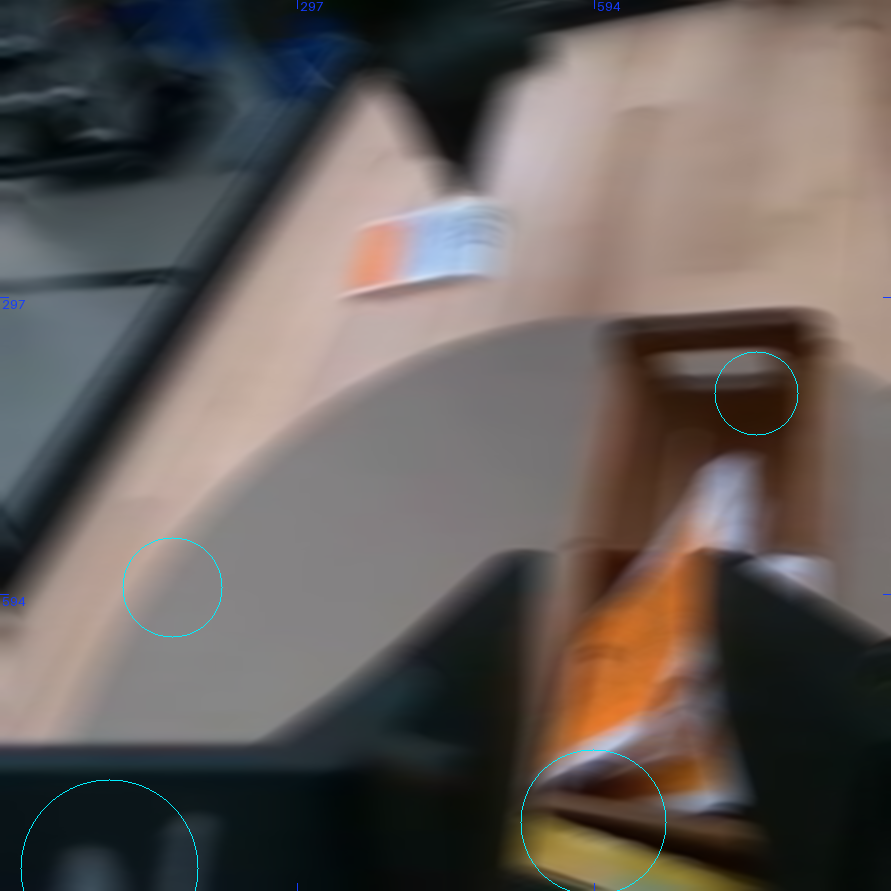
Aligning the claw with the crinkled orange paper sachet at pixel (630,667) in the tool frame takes 1.0 cm right and 6.6 cm down.
